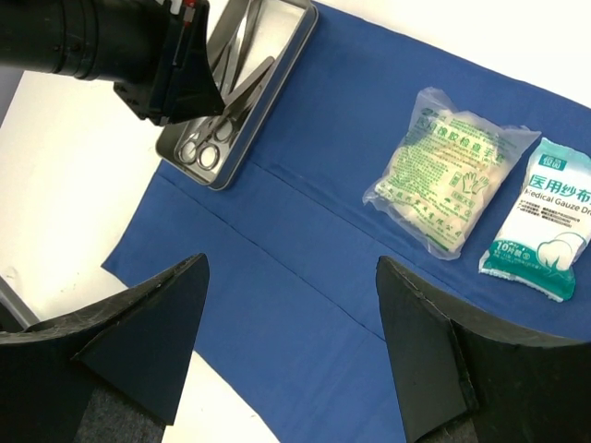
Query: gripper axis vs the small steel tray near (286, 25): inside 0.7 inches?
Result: No
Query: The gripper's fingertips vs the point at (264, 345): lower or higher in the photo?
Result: Higher
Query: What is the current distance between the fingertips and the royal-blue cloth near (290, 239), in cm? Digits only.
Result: 19.0
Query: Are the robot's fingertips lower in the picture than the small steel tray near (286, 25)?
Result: Yes
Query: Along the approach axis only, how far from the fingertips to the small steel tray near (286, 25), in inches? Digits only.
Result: 11.8
